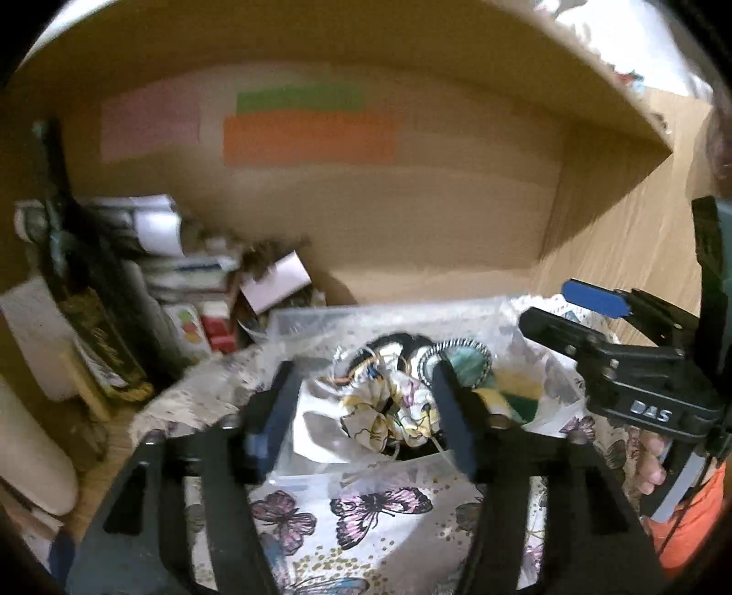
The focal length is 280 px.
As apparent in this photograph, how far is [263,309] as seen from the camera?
290 mm

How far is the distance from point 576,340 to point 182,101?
403 mm

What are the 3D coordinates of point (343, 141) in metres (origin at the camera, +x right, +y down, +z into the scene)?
(-0.026, -0.179, 0.290)

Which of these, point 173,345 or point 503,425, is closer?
point 503,425

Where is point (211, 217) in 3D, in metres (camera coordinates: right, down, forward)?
(-0.186, -0.095, 0.293)

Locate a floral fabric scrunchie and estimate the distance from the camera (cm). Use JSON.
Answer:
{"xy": [394, 412], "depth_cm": 17.7}

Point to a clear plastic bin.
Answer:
(293, 318)

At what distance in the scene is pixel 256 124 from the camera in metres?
0.252

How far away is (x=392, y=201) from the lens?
0.347 metres

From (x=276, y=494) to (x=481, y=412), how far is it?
183mm

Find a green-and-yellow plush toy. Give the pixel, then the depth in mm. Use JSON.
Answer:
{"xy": [513, 394], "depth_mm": 220}

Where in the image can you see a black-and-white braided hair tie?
(458,350)

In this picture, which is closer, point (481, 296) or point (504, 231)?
point (504, 231)

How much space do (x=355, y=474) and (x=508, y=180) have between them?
1.397 feet

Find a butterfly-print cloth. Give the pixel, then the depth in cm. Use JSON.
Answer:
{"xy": [366, 508], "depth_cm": 17.1}

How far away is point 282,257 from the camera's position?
284mm

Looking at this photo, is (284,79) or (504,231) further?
(504,231)

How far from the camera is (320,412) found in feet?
0.550

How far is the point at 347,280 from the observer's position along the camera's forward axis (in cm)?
39.2

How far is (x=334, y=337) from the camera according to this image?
0.313m

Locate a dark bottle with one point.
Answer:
(82, 293)

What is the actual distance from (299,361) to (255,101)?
0.958 ft

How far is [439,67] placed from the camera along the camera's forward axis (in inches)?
8.70
